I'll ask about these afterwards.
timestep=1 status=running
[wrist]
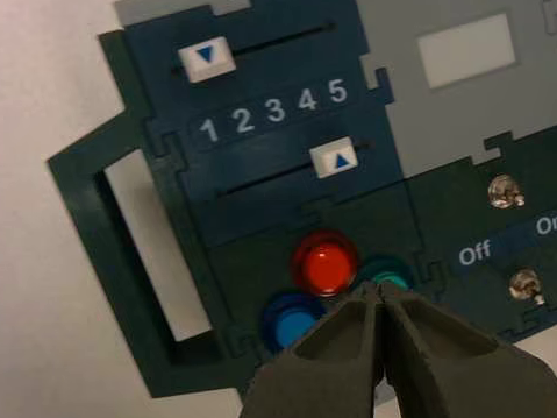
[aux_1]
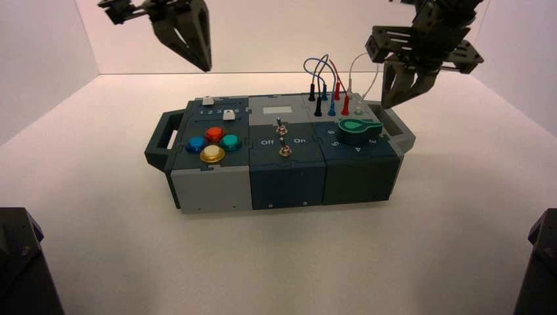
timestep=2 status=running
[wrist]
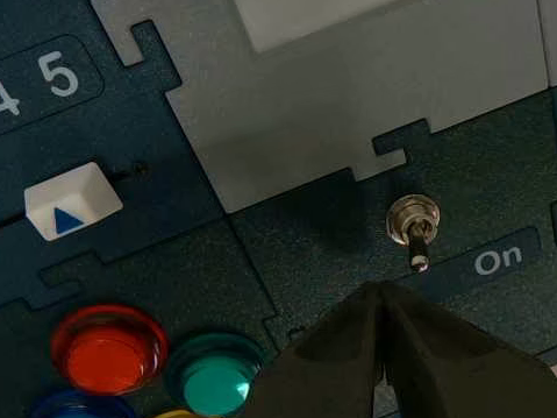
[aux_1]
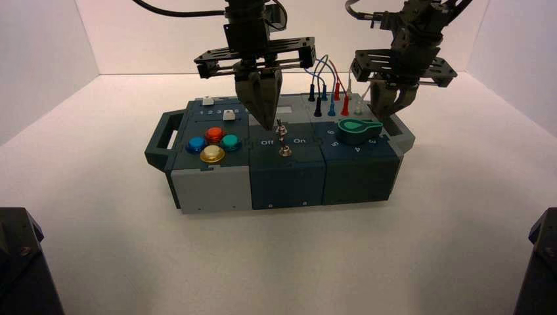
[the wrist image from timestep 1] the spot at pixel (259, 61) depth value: 22cm
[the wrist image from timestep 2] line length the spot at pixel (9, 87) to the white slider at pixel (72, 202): 3cm
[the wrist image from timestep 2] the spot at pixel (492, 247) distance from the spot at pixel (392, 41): 7cm
